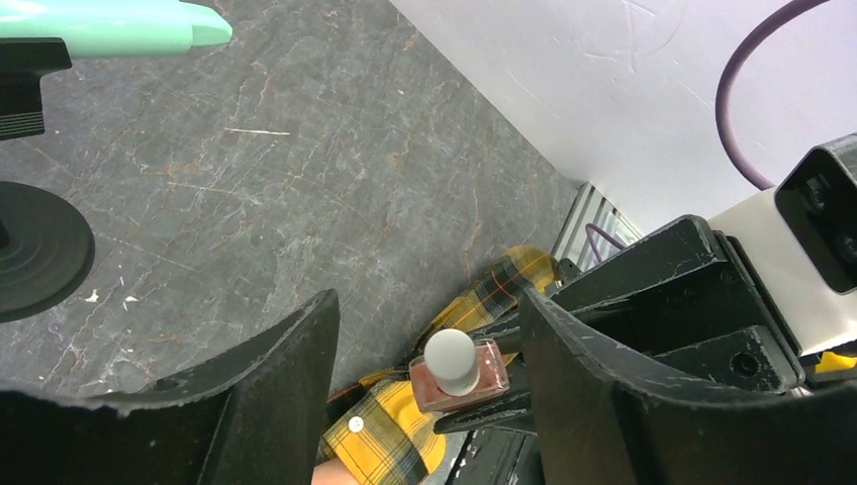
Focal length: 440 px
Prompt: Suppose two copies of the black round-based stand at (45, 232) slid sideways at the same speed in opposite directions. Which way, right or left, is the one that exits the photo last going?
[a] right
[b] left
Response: a

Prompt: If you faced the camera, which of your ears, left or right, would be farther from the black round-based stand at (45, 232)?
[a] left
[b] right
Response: a

